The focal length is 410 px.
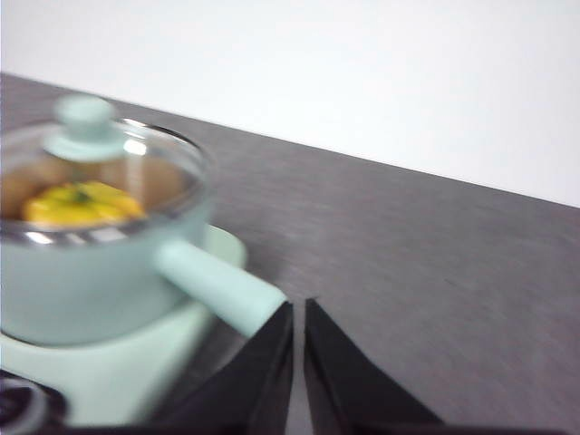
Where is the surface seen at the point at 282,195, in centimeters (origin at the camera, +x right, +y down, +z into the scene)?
(-2.1, -2.9, 57.1)

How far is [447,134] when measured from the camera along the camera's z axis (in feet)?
2.176

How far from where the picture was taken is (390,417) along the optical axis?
0.067 m

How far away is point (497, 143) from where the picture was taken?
0.649m

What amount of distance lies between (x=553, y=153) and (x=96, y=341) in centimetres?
66.6

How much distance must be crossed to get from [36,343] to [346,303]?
0.259m

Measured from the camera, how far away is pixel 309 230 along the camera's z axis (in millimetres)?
506

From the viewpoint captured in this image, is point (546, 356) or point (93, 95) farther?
point (93, 95)

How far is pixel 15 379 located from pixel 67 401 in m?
0.034

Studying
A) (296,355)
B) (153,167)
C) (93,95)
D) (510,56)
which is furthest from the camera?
(93,95)

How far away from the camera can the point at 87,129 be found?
246 mm

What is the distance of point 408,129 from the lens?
676 mm

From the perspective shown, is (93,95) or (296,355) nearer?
(296,355)

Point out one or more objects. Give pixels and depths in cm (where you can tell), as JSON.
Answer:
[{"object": "pumpkin", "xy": [80, 204], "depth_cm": 29.9}, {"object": "steamer", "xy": [85, 272], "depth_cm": 22.7}, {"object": "glass lid", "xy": [101, 171]}]

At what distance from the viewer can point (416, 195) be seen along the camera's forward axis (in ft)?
2.063

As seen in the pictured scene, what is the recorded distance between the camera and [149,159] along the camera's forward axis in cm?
30.8

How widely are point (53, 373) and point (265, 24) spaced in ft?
1.924

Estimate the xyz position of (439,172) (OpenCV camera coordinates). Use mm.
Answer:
(242, -74, 698)
